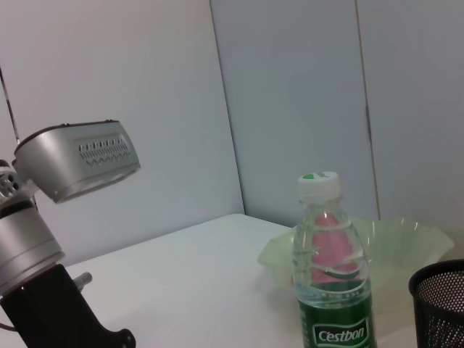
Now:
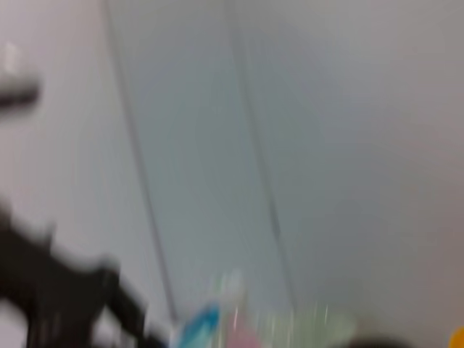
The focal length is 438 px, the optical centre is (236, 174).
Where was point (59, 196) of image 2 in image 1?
[137, 86]
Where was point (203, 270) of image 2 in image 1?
[277, 178]
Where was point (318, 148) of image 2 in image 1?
[439, 46]
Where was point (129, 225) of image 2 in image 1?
[205, 124]
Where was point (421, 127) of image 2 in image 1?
out of view
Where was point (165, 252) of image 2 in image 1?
[239, 155]
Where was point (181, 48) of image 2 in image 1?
out of view
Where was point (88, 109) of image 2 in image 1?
out of view
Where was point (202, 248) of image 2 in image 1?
[279, 155]
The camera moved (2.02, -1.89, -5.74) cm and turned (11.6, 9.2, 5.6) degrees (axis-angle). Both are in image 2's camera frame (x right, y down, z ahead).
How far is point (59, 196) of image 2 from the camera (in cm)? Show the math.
In image 1: (137, 86)
Lens distortion: small
With the camera's turn undone = (137, 86) rotated by (-11.6, -9.2, -5.6) degrees = (58, 188)
Shift in y = 188 - 196 = -8 px, too small to triangulate
Estimated depth ≈ 88.2 cm
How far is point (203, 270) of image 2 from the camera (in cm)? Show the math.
In image 1: (277, 178)
Lens distortion: small
With the camera's turn undone = (277, 178) rotated by (-11.6, -9.2, -5.6) degrees = (211, 267)
Shift in x = 211 - 203 = 8 px, too small to triangulate
Estimated depth ≈ 89.1 cm
